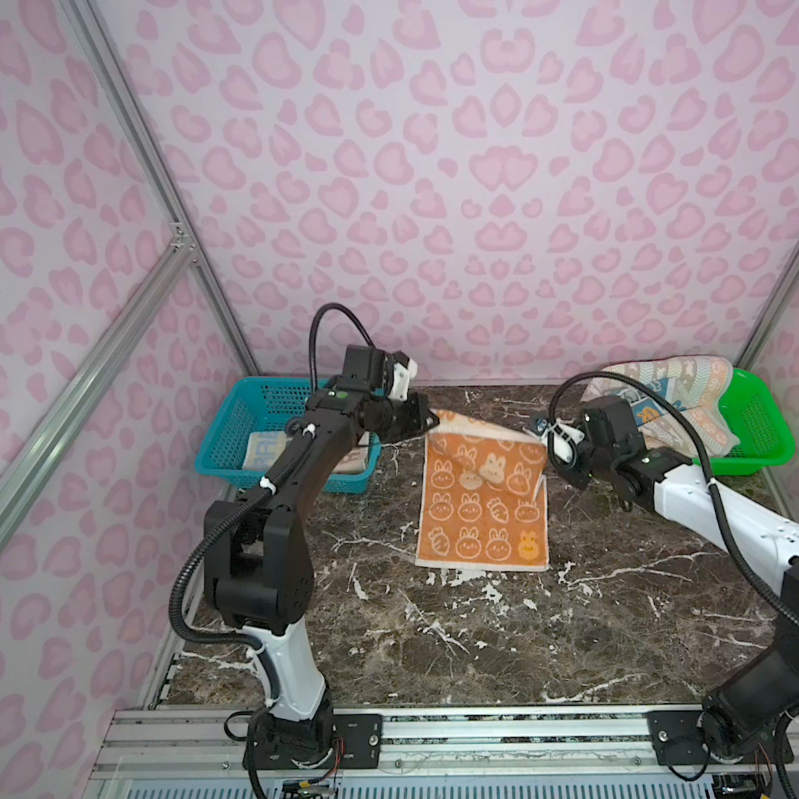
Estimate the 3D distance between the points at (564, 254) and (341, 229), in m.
0.44
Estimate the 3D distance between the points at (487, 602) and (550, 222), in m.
0.73
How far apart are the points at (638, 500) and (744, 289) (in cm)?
68.3
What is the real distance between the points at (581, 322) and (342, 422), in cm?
69.8
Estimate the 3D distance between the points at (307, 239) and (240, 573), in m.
0.71
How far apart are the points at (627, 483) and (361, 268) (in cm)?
70.7
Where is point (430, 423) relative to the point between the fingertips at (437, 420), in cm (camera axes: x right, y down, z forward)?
-1.0, 0.6, -2.0
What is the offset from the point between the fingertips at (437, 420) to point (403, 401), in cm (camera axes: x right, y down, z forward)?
-4.8, -3.0, -8.8
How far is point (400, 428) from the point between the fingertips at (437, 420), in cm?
11.4
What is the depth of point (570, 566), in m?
0.93
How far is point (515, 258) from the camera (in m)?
1.02
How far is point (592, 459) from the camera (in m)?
0.74
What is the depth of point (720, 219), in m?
0.96
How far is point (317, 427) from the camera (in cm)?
60.9
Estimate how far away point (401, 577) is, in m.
0.92
